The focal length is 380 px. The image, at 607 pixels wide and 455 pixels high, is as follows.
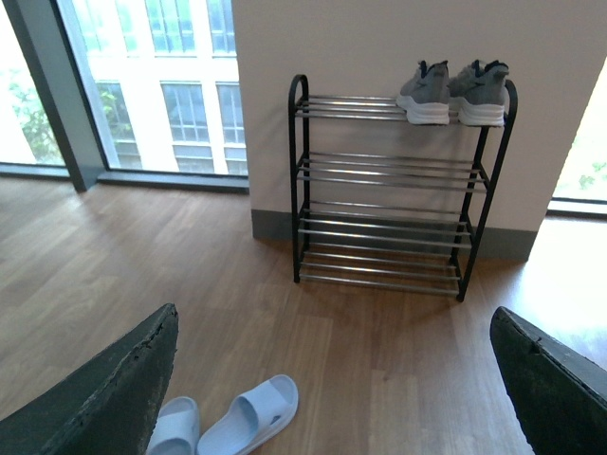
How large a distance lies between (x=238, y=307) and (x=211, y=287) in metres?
0.119

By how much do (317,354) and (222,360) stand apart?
21.6 centimetres

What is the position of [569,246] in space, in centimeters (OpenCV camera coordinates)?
(87.1, 4.9, 122.7)

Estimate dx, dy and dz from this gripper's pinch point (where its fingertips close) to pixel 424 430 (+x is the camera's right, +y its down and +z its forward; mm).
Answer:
(223, 359, 617)

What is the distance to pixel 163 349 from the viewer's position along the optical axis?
0.289 feet

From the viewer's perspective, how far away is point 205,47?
1562 millimetres

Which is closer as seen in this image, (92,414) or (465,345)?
(92,414)

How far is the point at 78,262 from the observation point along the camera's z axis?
1.226 metres

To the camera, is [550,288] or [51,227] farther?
[51,227]

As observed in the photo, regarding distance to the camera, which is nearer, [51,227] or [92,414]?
[92,414]

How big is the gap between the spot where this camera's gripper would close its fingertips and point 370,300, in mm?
935

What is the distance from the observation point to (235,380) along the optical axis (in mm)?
812

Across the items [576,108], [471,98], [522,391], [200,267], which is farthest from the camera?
[200,267]

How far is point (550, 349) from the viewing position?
8.0 centimetres

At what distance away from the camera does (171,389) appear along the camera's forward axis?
0.799 metres

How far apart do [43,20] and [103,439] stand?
1.853 m

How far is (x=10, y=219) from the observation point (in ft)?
4.785

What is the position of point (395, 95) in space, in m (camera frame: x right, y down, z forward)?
(0.235, -0.353, 0.970)

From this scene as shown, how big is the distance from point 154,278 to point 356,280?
602 millimetres

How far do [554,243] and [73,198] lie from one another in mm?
1856

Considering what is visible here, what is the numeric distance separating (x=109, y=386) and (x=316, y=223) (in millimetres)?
1115

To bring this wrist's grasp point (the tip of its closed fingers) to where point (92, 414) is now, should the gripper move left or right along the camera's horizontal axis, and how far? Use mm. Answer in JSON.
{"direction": "left", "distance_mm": 44}

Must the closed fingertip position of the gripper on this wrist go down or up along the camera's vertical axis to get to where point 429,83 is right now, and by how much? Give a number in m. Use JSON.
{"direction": "up", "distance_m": 0.319}

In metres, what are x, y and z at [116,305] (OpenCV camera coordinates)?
(-0.528, 0.208, 1.058)

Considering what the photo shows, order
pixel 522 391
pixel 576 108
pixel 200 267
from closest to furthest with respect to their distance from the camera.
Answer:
pixel 522 391 < pixel 576 108 < pixel 200 267

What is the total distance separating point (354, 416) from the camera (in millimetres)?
742

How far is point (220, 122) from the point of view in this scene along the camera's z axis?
1.723 metres
